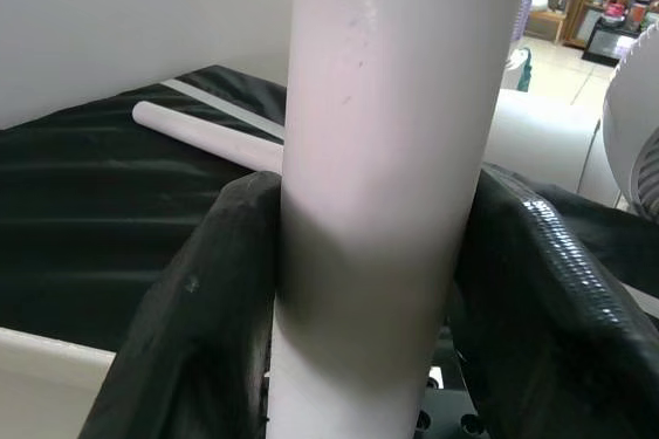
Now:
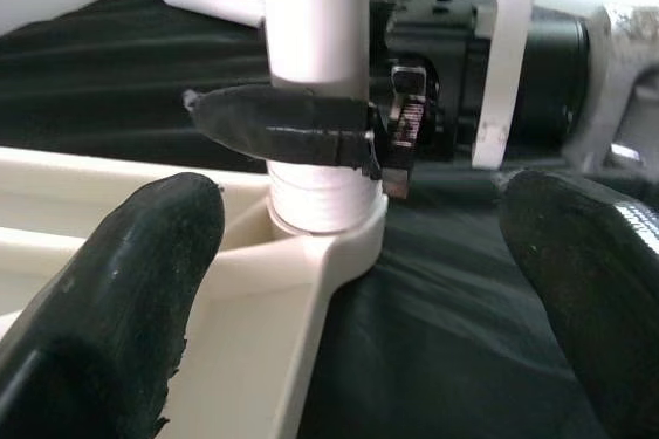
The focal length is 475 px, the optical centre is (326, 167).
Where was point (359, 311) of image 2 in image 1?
out of view
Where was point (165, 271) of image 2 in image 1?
on the gripper
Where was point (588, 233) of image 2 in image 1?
on the gripper
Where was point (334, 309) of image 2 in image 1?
out of view
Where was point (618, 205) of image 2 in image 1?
on the gripper
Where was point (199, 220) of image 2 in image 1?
on the gripper
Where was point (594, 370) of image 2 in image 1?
on the gripper
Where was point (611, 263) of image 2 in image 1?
on the gripper
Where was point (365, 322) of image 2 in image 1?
out of view
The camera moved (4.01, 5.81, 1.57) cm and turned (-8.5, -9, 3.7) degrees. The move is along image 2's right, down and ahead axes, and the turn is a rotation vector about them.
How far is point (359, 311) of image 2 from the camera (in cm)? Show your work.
In image 1: out of view, so can't triangulate
Depth: about 22.0 cm
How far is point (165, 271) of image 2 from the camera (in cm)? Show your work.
In image 1: it moves with the camera, so can't triangulate
Depth: about 7.0 cm
